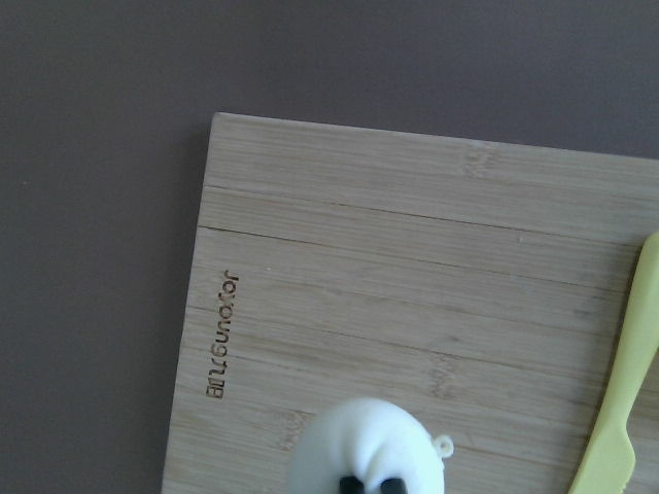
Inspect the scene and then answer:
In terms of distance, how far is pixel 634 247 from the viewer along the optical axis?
229 mm

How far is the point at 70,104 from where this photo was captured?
292 mm

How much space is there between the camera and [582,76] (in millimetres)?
247

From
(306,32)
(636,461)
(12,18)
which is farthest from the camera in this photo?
(12,18)

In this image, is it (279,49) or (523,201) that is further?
(279,49)

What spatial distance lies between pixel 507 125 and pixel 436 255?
8.0 cm

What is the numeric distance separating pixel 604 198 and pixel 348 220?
0.415 ft

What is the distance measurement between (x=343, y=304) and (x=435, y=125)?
10.9 cm

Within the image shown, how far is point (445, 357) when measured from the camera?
0.803 feet

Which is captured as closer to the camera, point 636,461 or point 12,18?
point 636,461

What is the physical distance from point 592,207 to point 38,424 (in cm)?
34.5

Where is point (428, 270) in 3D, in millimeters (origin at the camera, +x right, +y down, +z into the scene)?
(51, 13, 246)

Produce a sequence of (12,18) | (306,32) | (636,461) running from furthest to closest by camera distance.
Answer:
(12,18), (306,32), (636,461)

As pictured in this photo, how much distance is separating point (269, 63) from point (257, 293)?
133 millimetres

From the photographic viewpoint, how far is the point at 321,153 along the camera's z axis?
256 mm

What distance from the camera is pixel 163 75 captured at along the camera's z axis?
0.285m

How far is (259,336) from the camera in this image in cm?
26.1

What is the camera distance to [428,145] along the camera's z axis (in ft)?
0.809

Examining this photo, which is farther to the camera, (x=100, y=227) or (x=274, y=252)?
(x=100, y=227)

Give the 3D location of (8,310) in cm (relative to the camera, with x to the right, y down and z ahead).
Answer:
(-20.4, 4.1, 30.0)

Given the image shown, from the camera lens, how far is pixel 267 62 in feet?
0.902

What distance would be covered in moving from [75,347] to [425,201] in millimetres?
229

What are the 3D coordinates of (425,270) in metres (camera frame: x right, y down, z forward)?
(0.049, 0.013, 0.246)
